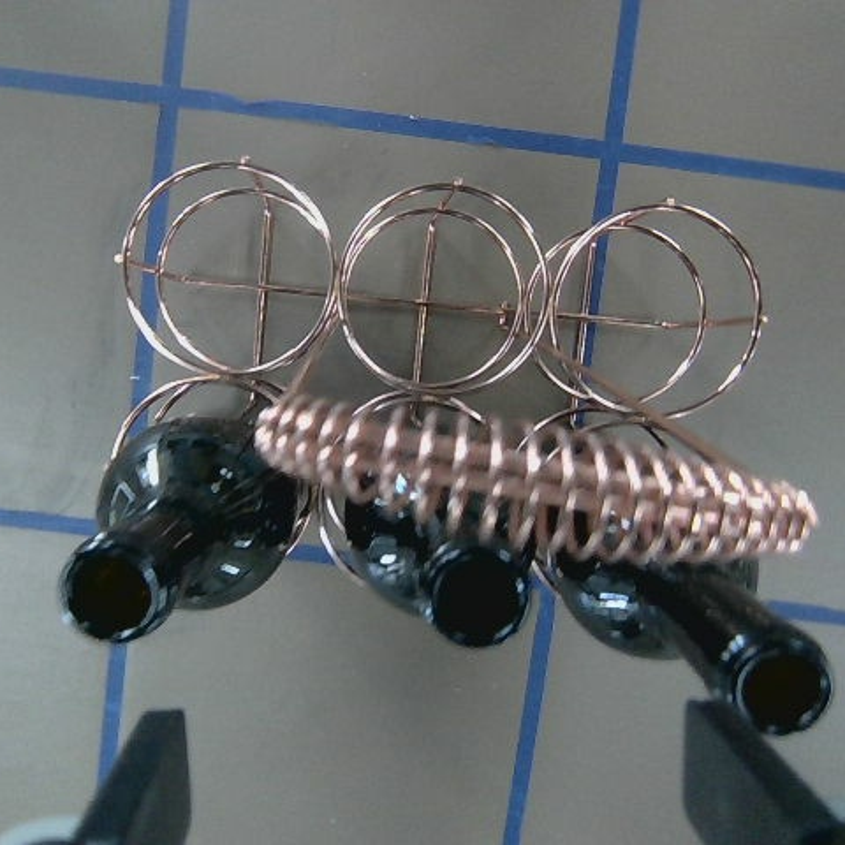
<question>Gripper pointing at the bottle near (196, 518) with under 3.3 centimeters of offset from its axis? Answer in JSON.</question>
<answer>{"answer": false}</answer>
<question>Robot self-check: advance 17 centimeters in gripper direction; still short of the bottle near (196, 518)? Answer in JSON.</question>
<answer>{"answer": false}</answer>
